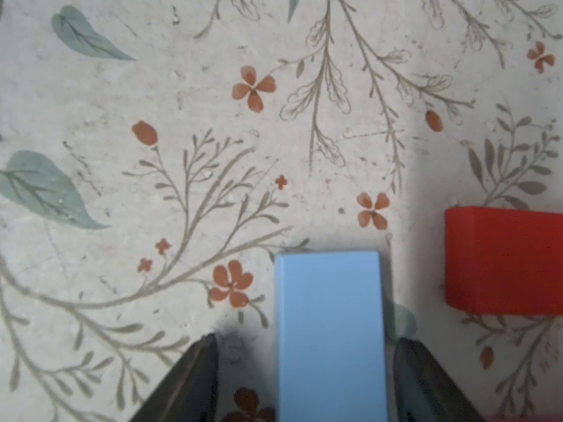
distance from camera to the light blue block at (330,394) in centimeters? 8.7
